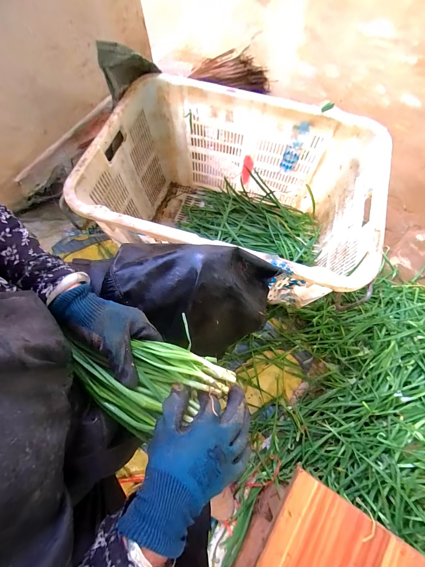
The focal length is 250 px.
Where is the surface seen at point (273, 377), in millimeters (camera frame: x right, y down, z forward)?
(189, 292, 765)

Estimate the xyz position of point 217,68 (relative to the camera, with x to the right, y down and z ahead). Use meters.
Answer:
(0.027, -1.057, 1.211)

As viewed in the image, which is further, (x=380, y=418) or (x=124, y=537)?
(x=380, y=418)

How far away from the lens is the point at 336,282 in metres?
0.471

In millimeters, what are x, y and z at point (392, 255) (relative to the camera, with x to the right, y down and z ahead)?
(665, -104, 908)

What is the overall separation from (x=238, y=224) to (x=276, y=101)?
354 millimetres

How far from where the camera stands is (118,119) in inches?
26.01

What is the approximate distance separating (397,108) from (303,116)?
0.933m

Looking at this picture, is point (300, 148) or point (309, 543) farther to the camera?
point (300, 148)

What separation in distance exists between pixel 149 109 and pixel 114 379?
809 mm

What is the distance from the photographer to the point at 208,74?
1221 mm

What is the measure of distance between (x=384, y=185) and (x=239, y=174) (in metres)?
0.509

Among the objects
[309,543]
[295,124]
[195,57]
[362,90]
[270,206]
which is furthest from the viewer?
[195,57]

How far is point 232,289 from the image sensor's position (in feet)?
1.358

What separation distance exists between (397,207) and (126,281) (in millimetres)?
1036

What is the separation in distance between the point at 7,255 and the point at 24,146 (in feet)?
3.133

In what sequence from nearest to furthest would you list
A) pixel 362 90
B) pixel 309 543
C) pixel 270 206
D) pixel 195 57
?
pixel 309 543 → pixel 270 206 → pixel 362 90 → pixel 195 57

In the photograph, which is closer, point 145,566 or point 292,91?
point 145,566

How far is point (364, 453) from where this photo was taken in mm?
628

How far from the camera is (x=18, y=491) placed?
0.606ft

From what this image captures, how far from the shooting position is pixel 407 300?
77.1cm

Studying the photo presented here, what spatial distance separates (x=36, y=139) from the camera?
0.954 m

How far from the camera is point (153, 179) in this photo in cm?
93.7
